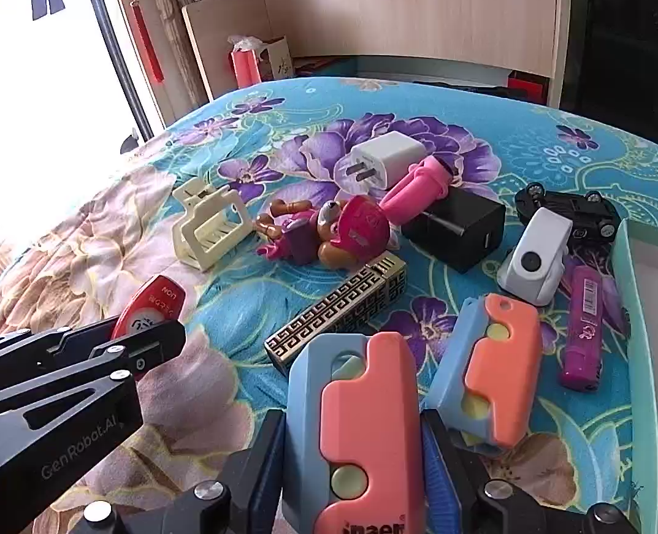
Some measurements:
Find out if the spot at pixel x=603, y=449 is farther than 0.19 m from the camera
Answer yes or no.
No.

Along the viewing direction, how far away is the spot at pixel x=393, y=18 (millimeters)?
About 1234 mm.

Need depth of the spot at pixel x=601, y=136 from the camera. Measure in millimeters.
About 294 mm.

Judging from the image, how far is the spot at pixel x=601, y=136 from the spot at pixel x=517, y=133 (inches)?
About 4.0 in.

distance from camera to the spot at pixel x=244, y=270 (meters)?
About 0.229 m.

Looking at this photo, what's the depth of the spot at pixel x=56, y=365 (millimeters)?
About 132 mm.

